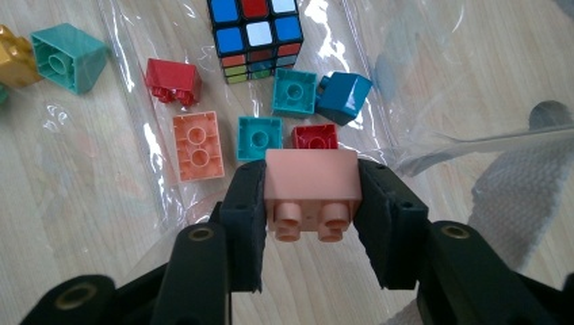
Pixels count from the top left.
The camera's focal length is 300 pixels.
[INFO] far object the spot at pixel [279, 81] vs the spot at pixel [475, 127]: spot at pixel [475, 127]
[INFO] distance from camera to the spot at pixel [347, 256] (millimeters): 241
[INFO] greater camera distance (the spot at pixel [318, 271], the spot at pixel [519, 58]): spot at pixel [519, 58]
[INFO] the spot at pixel [176, 26] camera range (millimeters): 232
[INFO] the spot at pixel [371, 48] depth value (millimeters): 254
[INFO] spatial distance the spot at pixel [519, 58] to the spot at pixel [318, 271] (millimeters): 270
